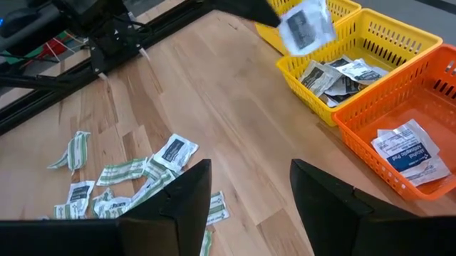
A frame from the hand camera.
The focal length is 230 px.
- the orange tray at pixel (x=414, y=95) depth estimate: 28.5 cm
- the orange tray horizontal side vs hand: right
